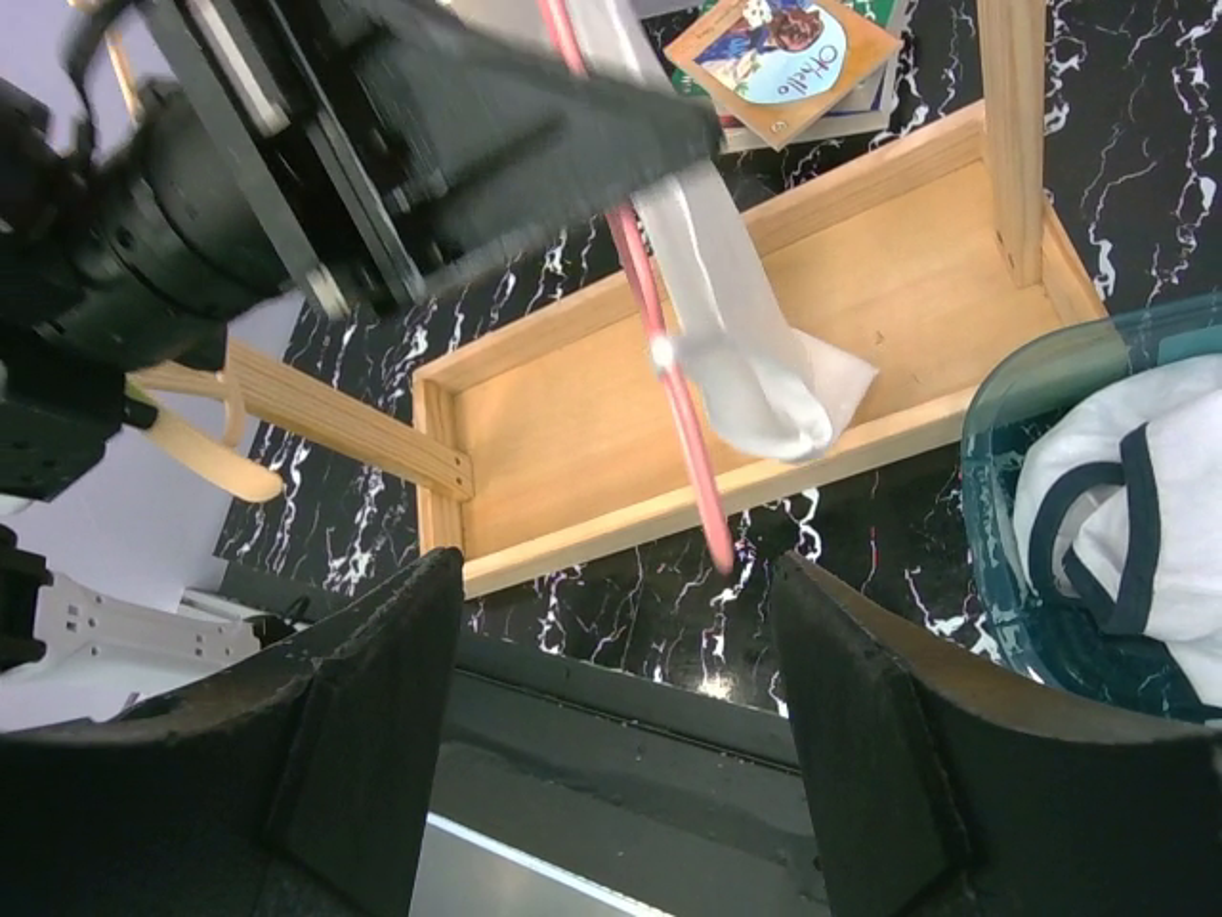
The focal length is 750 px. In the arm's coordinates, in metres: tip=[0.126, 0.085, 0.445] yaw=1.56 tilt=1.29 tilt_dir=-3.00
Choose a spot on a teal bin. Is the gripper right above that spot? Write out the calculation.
Teal bin: pixel (1051, 640)
Going straight down, the gripper lands at: (914, 702)
Error right in the image ≈ 0.089 m
Error up in the image ≈ 0.029 m
Image right, in the arm's axes = (cos(yaw), sin(yaw)) = (cos(1.56), sin(1.56)) = (0.011, 1.000)
Image up, in the arm's axes = (-sin(yaw), cos(yaw)) = (-1.000, 0.011)
Move = error right · image right + error up · image up = 0.089 · (0.011, 1.000) + 0.029 · (-1.000, 0.011) = (-0.028, 0.089) m
Target = tip + move = (0.126, 0.085) + (-0.028, 0.089) = (0.098, 0.174) m
Distance to move = √((-0.028)² + 0.089²) = 0.093 m
Lined up (within 0.02 m)? 0.093 ≥ 0.02, so no
